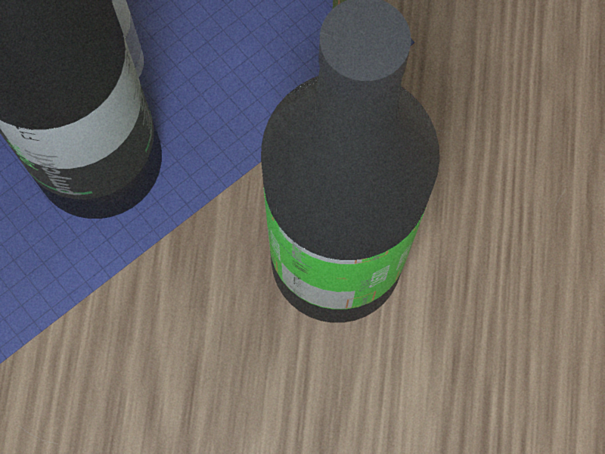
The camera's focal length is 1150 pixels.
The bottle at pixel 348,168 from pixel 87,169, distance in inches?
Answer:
7.6
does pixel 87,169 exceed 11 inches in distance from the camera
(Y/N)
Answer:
Y
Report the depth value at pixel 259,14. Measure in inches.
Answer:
27.8
